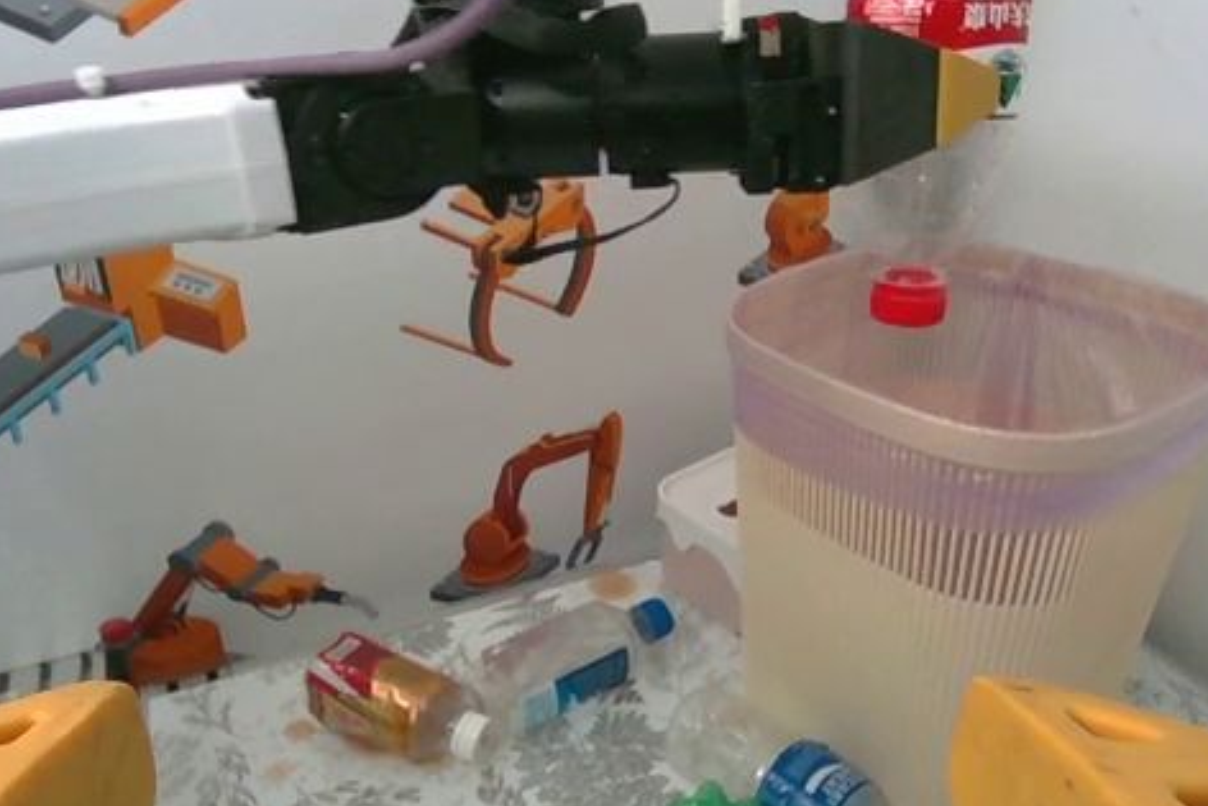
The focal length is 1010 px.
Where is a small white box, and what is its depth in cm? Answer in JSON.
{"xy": [699, 495], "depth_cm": 81.6}
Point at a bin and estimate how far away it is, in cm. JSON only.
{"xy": [966, 492], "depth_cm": 47.4}
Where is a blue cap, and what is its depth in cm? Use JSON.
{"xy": [653, 620], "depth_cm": 76.1}
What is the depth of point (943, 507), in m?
0.485
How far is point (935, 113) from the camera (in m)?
0.374
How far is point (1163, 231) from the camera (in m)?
0.741
